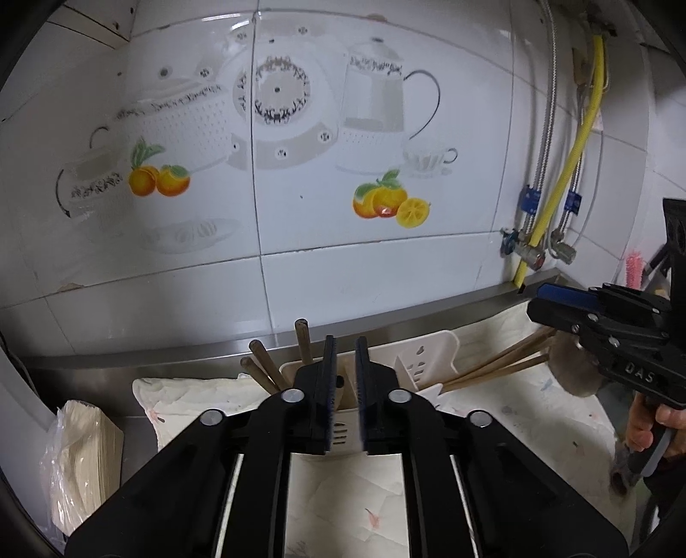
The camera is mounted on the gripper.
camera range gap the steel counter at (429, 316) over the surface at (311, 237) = 3.8 inches
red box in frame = false
